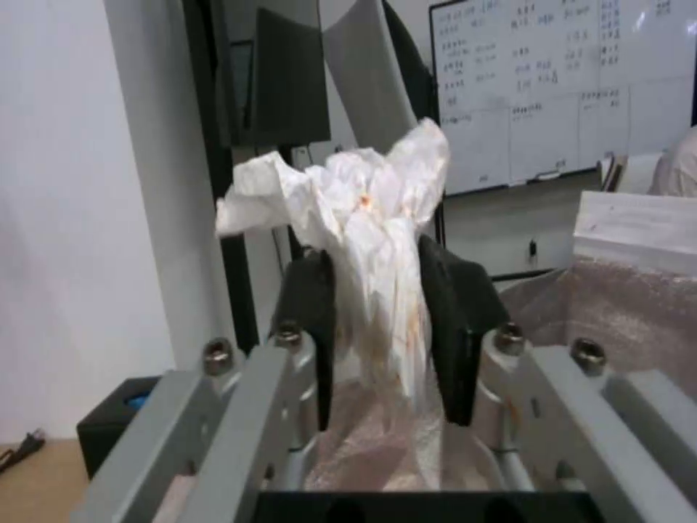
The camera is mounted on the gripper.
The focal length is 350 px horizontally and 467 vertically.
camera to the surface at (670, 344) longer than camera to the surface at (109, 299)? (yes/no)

no

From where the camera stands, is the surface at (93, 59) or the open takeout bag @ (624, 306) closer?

the open takeout bag @ (624, 306)

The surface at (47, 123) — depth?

61.3 centimeters

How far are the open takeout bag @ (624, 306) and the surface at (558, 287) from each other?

3.4 centimeters

